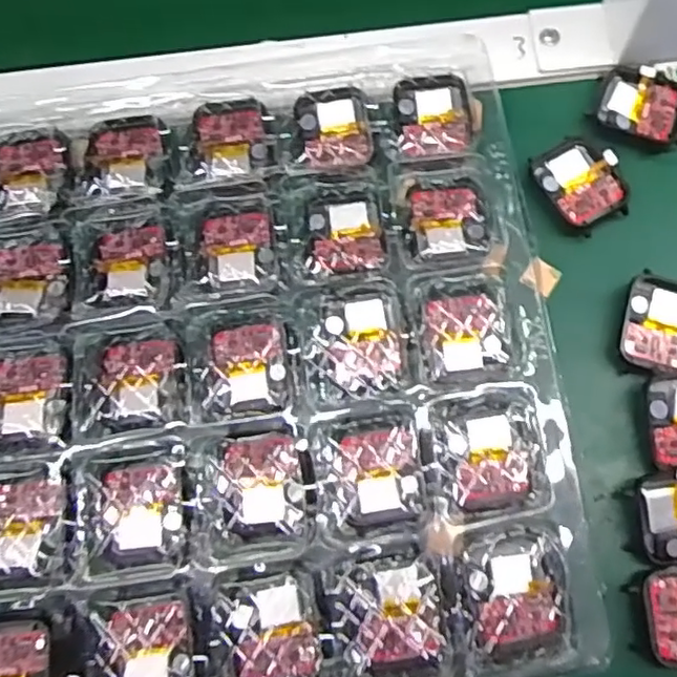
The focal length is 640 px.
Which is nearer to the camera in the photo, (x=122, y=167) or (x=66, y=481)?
(x=66, y=481)

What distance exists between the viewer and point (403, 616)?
0.26m

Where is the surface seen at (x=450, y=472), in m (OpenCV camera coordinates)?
(0.047, 0.056, 0.266)

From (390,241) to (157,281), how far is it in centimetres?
10.6

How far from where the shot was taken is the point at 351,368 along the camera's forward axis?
277 mm

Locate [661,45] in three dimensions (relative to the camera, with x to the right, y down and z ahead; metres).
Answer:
(0.161, -0.146, 0.306)

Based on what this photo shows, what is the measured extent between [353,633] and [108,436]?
12.9 cm

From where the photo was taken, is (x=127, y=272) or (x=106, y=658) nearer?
(x=106, y=658)

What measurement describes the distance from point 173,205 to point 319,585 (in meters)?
0.18

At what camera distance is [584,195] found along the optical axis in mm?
296

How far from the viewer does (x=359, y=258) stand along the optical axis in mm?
290

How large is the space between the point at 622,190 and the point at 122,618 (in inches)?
11.28

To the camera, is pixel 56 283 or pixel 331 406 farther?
pixel 56 283

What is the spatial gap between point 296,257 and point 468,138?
0.10 meters

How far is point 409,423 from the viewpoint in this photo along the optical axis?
270 mm

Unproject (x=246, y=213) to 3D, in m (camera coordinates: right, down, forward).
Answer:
(-0.042, -0.057, 0.302)

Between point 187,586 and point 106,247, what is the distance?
0.15 metres

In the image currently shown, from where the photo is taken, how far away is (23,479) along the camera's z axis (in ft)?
0.94

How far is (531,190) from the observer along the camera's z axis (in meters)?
0.30

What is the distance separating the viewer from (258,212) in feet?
0.99

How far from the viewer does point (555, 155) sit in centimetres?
30.4
